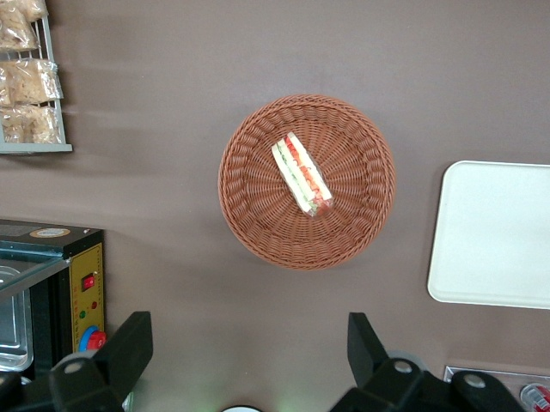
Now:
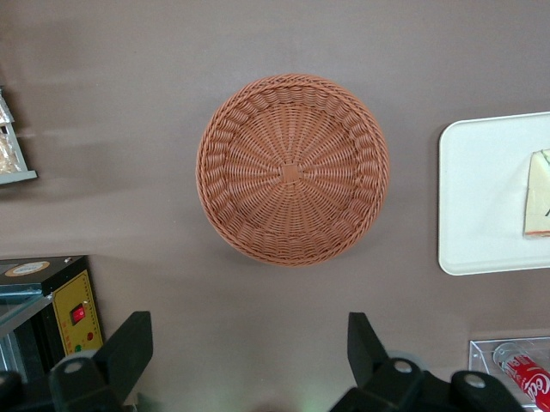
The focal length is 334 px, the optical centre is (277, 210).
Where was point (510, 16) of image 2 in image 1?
[521, 75]
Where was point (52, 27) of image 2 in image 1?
[113, 20]
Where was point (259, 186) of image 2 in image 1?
[274, 191]
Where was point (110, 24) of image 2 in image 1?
[164, 26]
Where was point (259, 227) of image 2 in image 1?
[267, 229]
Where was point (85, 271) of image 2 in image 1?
[100, 244]
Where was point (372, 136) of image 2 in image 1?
[383, 162]
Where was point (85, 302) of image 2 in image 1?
[95, 273]
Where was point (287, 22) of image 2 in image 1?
[322, 49]
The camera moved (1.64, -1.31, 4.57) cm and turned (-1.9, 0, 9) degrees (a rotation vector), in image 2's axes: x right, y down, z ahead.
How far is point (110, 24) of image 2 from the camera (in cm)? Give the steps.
Same point in image 1: (164, 26)
Lens distortion: small
Without the rotation = (164, 26) rotated by (1.9, 0, -9) degrees = (133, 32)
Parallax in x = 133 - 110 = 23 px
Pixels from centre = 133 - 277 = -144 px
Depth = (focal length * move right - pixels from centre * move ahead) / parallax = (334 * 1.64 - (-144) * 4.57) / 23 = (547.76 - (-658.08)) / 23 = 1205.84 / 23 = 52.4 cm
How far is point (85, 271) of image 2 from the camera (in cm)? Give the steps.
Same point in image 1: (100, 244)
Lens distortion: small
Without the rotation = (100, 244) rotated by (1.9, 0, -9) degrees = (107, 260)
Parallax in x = 107 - 85 = 22 px
Pixels from centre = 107 - 277 = -170 px
Depth = (focal length * move right - pixels from centre * move ahead) / parallax = (334 * 1.64 - (-170) * 4.57) / 22 = (547.76 - (-776.9)) / 22 = 1324.66 / 22 = 60.2 cm
